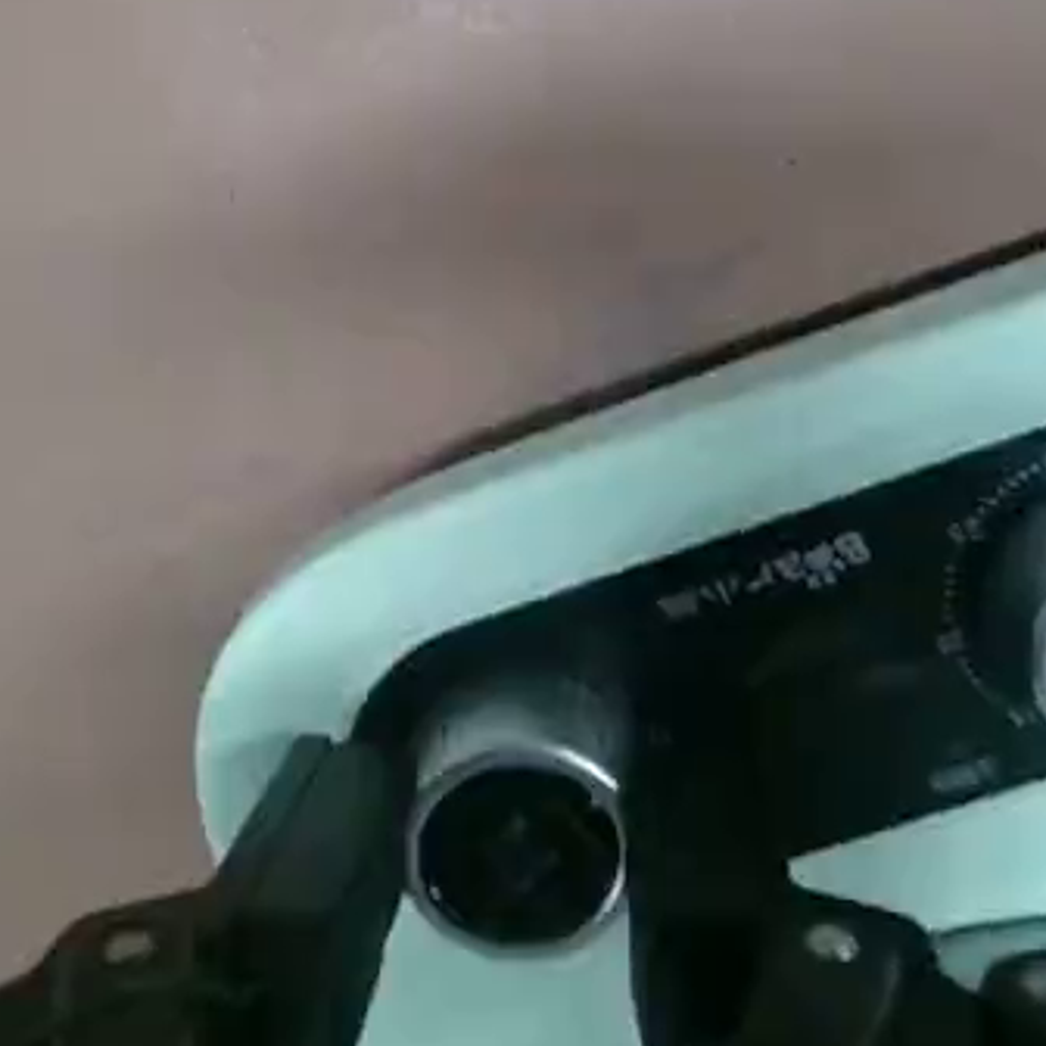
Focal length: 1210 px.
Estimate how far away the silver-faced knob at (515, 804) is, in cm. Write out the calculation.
Real size ≈ 3.5 cm
Edges: (512, 954), (519, 680)
Apparent size = sqrt((519 - 512)^2 + (954 - 680)^2) = 274 px
Depth = focal length * real size / apparent size = 1210 * 3.5 / 274 = 15.5 cm
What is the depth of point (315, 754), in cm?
14.3
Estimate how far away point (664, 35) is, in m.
0.200
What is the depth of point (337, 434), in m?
0.217
